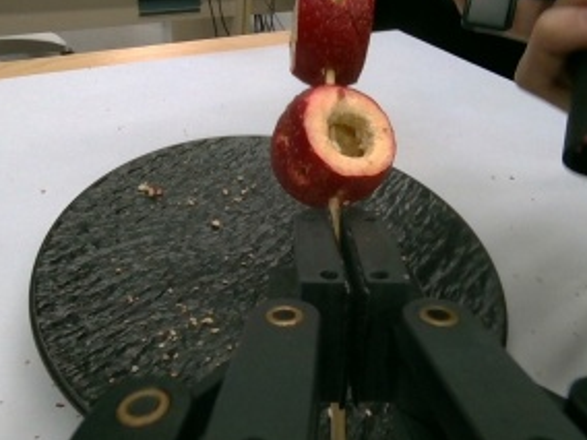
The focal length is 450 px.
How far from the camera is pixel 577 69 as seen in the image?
13.6cm

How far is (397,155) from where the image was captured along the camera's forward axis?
338mm

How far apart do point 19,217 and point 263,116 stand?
0.192 meters

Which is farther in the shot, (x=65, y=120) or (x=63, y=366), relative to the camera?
(x=65, y=120)

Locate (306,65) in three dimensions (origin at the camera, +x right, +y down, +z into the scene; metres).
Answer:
(0.003, -0.036, 0.105)

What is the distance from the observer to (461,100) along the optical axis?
436 mm

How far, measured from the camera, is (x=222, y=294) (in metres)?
0.202

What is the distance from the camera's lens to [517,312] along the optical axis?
22.6cm

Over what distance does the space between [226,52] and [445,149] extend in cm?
25.2

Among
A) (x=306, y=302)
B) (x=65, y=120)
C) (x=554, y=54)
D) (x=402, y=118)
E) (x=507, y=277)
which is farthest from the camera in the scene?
(x=402, y=118)

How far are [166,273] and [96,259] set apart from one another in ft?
0.103

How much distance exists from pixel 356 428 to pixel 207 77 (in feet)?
1.124

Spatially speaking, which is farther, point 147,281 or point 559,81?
point 147,281

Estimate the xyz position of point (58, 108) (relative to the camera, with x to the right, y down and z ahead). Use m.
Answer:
(-0.177, -0.084, 0.335)

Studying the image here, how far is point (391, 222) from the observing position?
0.250 m

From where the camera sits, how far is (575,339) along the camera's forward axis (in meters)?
0.216

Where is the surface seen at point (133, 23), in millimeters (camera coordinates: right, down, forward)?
(-502, -616, 1394)

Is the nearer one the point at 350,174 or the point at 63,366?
the point at 350,174

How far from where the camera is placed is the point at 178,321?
18.6 centimetres

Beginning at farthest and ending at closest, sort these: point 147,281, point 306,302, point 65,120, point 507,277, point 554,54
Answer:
1. point 65,120
2. point 507,277
3. point 147,281
4. point 554,54
5. point 306,302

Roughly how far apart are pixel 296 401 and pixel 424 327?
0.076 feet

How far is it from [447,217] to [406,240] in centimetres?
2.8

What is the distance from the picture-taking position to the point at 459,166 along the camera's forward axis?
335 millimetres
